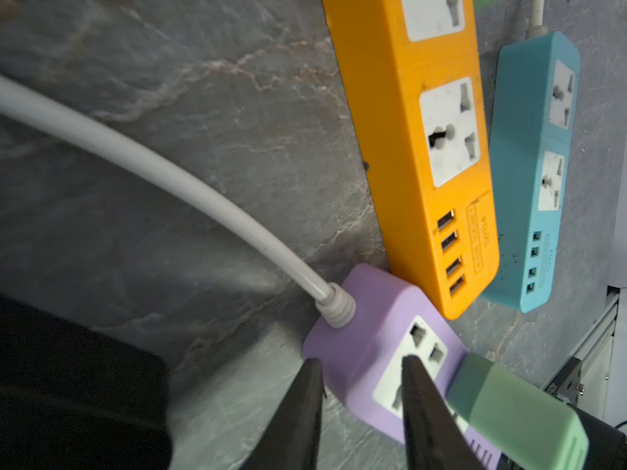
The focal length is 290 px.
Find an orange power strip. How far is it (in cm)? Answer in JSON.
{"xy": [401, 23], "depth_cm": 9.2}
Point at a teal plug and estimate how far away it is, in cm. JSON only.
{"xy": [530, 424], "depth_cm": 11.0}
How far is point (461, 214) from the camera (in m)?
0.125
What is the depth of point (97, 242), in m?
0.077
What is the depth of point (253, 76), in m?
0.096
